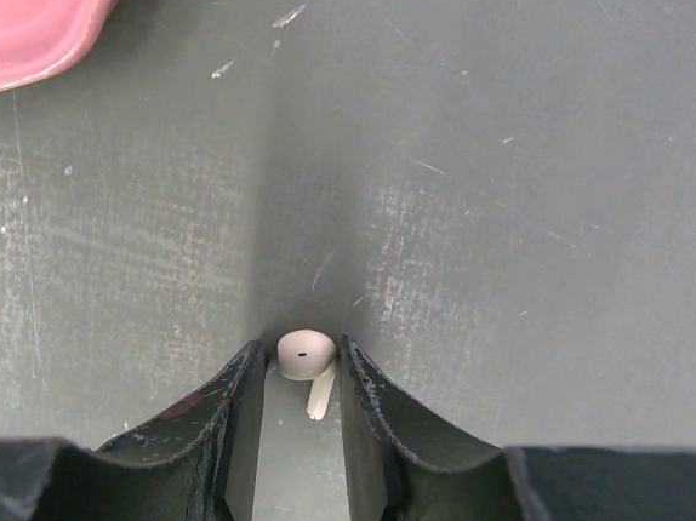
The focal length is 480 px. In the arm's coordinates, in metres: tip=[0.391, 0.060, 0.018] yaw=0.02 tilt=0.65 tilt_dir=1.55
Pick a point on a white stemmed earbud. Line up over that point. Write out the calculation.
White stemmed earbud: at (307, 351)
Going straight down, the gripper lands at: (302, 350)
Error right in the image ≈ 0.002 m
Error up in the image ≈ 0.002 m
Image right, in the arm's axes = (cos(yaw), sin(yaw)) = (cos(0.02), sin(0.02)) = (1.000, 0.020)
Image up, in the arm's axes = (-sin(yaw), cos(yaw)) = (-0.020, 1.000)
Move = error right * image right + error up * image up = 0.002 * (1.000, 0.020) + 0.002 * (-0.020, 1.000) = (0.002, 0.002) m
Goal = tip + move = (0.391, 0.060) + (0.002, 0.002) = (0.393, 0.062) m
Distance to move = sqrt(0.002^2 + 0.002^2) = 0.003 m
Already lined up (within 0.02 m)? 0.003 < 0.02, so yes
